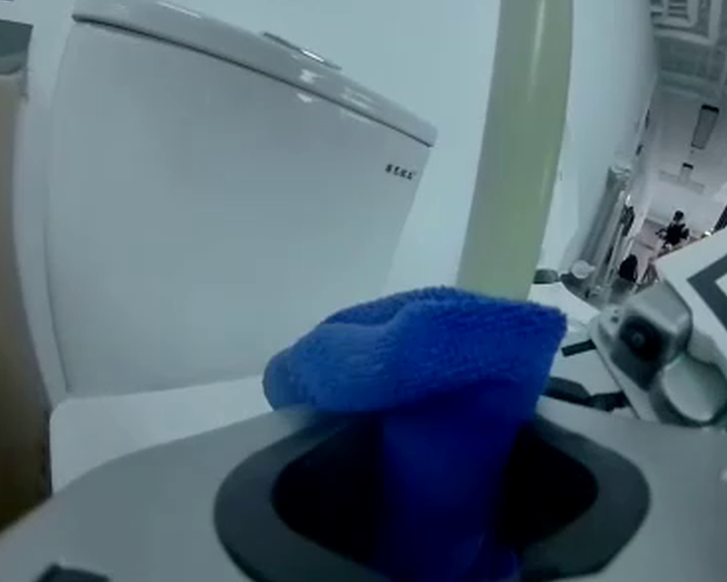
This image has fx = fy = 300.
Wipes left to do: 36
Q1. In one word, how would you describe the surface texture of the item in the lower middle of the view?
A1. Fuzzy

Q2. depth of the white toilet near (215, 231)
Measure in cm.
A2. ~24.9 centimetres

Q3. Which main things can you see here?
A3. blue cloth, white toilet, pale green pole

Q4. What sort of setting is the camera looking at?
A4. a mock bathroom area indoors

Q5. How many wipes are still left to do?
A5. 36 wipes

